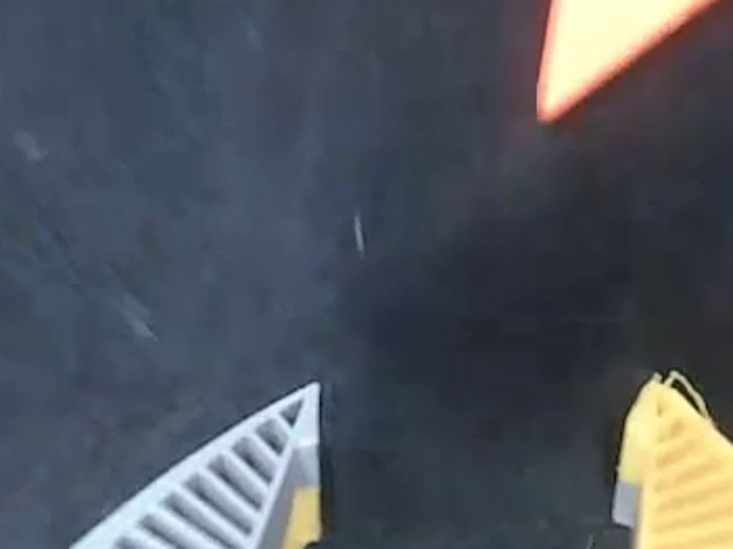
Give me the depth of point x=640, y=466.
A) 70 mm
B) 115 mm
B) 115 mm
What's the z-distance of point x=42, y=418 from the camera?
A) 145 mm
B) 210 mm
A) 145 mm
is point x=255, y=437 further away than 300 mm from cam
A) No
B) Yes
A) No
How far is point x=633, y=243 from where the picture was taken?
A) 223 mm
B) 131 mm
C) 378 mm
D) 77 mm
B) 131 mm
